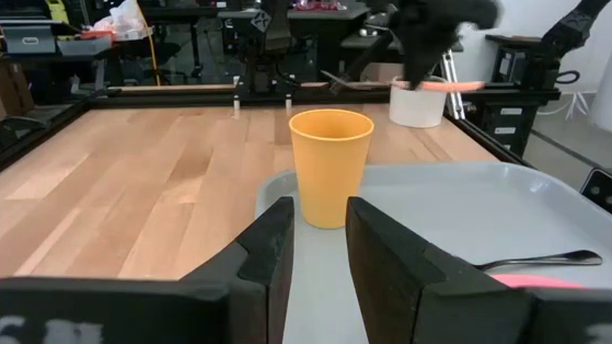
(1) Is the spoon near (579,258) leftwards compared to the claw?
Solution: No
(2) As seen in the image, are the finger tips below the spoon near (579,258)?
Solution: No
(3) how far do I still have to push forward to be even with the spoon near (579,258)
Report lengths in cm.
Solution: About 18.8 cm
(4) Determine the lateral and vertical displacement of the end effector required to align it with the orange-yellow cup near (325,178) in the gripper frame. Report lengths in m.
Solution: Right: 0.027 m, down: 0.090 m
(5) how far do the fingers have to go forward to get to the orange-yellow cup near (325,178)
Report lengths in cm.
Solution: About 22.4 cm
